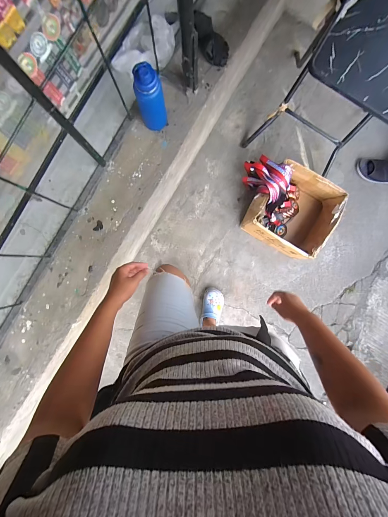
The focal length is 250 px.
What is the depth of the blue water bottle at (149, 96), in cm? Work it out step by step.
Edges: (143, 61), (155, 131)
Physical size: about 23.4 cm
Apparent size = sqrt((155 - 143)^2 + (131 - 61)^2) = 71 px
Depth = focal length * physical size / apparent size = 250 * 23.4 / 71 = 82.4 cm
